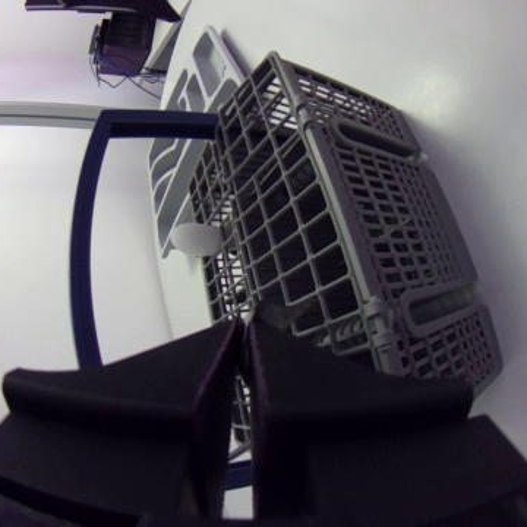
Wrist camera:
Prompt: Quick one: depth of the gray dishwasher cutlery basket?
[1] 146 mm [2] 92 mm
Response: 1

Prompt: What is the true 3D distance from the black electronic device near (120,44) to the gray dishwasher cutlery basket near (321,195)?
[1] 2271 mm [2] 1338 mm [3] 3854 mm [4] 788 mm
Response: 2

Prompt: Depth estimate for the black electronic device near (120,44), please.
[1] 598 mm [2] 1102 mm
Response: 2

